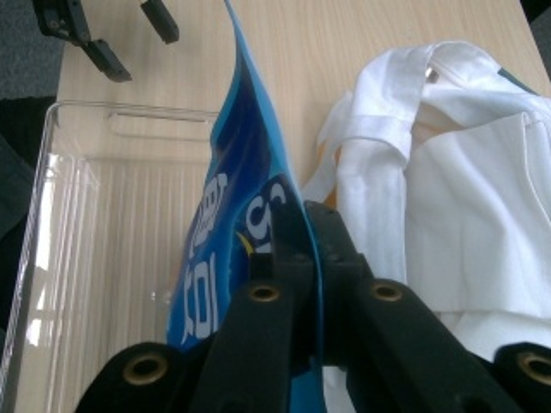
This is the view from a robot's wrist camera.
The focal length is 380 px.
**Tell me the distance from the camera to the spot at x=493, y=262. Measure in meters. Return JSON.**
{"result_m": 0.281}

**What's the distance from my viewpoint to the spot at x=402, y=105 (meters)? Return JSON.**
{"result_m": 0.318}

**What is the distance between the camera and the spot at x=102, y=54 (meters)? Return JSON.**
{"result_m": 0.299}

**Tell me the distance from the viewpoint to the spot at x=355, y=279. Measure in meters. Return JSON.**
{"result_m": 0.080}

**Now find how far the spot at x=121, y=133 is from the spot at x=326, y=167. Measure in meters. Return JSON.**
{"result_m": 0.192}

